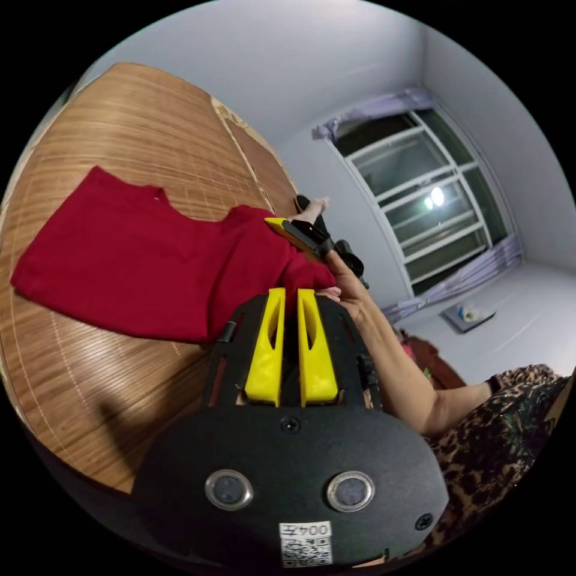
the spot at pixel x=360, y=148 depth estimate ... 244 cm
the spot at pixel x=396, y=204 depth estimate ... 253 cm
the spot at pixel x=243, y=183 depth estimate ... 77 cm
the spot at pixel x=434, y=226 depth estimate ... 239 cm
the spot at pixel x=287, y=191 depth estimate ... 152 cm
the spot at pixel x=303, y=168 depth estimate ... 266 cm
